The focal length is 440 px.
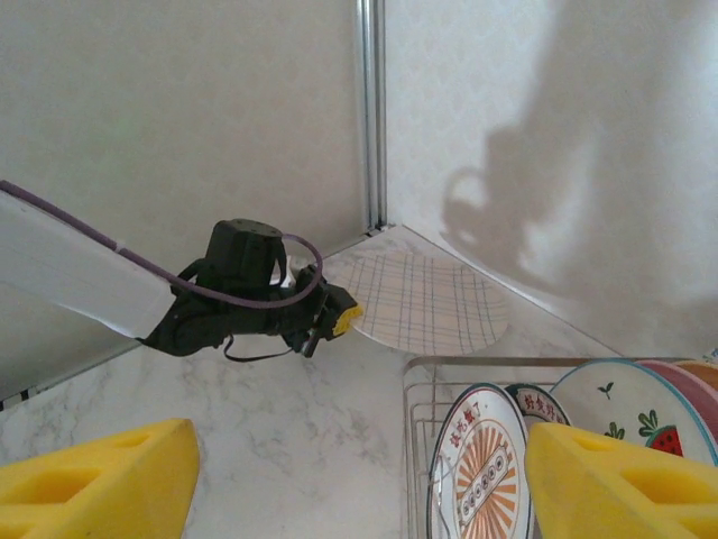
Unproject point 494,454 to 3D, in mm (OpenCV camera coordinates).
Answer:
(111, 149, 361)

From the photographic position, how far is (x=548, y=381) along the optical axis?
0.563m

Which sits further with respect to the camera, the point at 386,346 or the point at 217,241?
the point at 386,346

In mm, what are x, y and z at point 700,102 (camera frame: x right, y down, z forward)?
(315, -157, 403)

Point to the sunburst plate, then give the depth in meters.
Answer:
(482, 472), 0.371 meters

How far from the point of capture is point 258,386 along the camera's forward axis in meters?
0.579

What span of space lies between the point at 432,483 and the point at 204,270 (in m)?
0.307

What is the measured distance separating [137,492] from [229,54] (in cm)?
65.3

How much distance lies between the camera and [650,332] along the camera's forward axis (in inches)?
21.23

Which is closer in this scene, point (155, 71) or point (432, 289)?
point (155, 71)

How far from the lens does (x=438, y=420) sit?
520 millimetres

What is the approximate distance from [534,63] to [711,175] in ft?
0.736

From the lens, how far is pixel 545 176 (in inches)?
22.39

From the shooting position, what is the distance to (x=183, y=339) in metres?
0.411

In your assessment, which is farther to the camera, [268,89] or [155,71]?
[268,89]

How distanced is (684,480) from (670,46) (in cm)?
47.6

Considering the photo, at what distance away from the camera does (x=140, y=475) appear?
0.235 ft

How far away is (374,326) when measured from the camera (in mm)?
641
